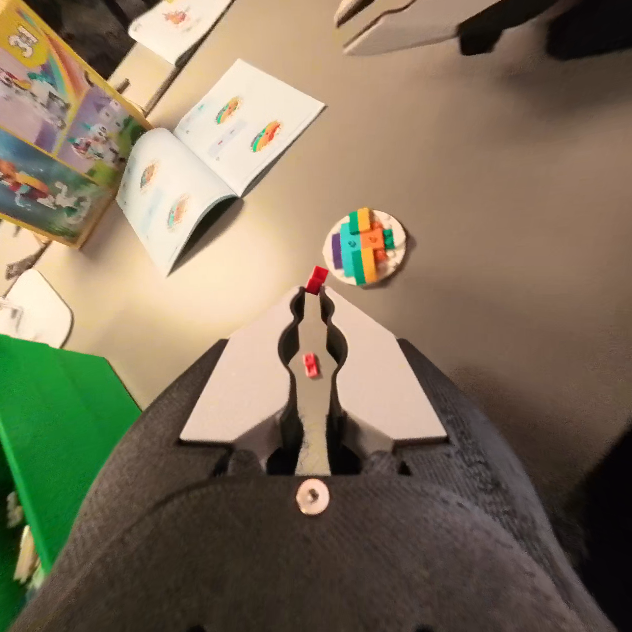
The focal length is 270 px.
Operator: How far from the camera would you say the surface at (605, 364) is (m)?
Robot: approximately 0.146 m
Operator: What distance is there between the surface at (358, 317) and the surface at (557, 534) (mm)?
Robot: approximately 157 mm
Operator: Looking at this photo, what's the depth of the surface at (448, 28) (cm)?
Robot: approximately 15.5 cm
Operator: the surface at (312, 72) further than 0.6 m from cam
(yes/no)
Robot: no
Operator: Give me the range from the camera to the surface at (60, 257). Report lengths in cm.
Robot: approximately 36.7 cm
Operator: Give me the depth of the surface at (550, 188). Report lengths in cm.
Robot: approximately 17.8 cm
